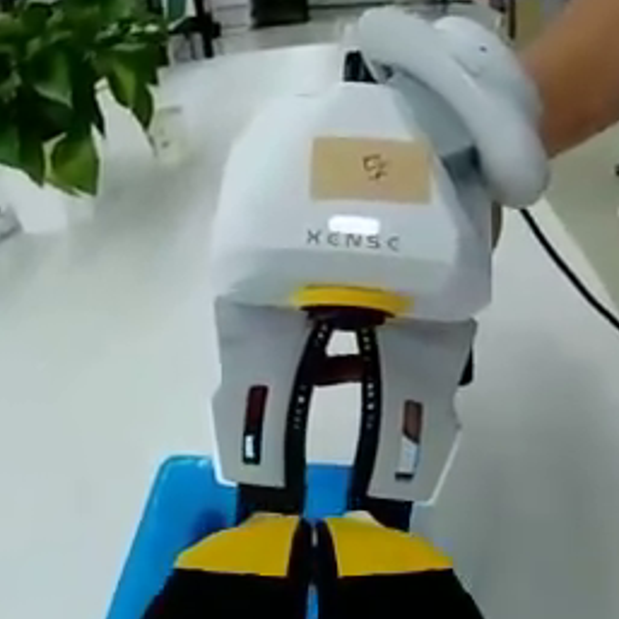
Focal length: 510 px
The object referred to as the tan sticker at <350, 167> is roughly 0.026 m long.
